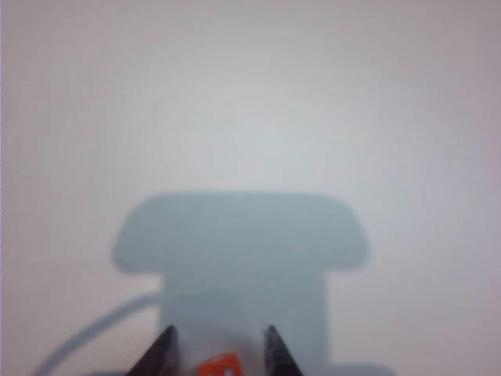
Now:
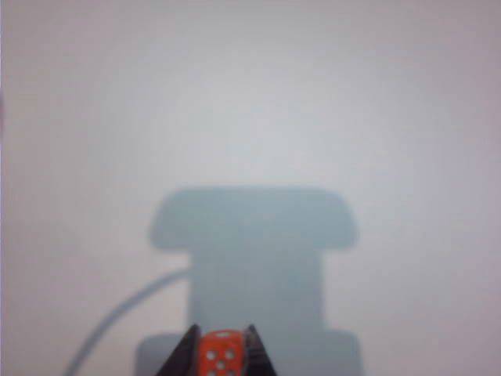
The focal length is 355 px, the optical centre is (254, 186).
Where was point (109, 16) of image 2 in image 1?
out of view
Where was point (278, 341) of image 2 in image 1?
hidden
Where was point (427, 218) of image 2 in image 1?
[465, 212]
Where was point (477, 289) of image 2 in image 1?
out of view
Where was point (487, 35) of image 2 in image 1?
out of view
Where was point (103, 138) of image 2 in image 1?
[82, 108]
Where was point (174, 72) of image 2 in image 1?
[170, 36]
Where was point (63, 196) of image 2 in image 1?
[30, 175]
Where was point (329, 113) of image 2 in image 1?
[349, 89]
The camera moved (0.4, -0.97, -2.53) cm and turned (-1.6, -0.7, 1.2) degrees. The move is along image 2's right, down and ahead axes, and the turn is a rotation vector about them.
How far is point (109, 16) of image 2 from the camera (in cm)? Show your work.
In image 1: out of view, so can't triangulate
Depth by eye ≈ 16.9 cm
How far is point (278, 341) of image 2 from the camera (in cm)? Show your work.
In image 1: hidden, so can't triangulate
Depth by eye ≈ 14.2 cm
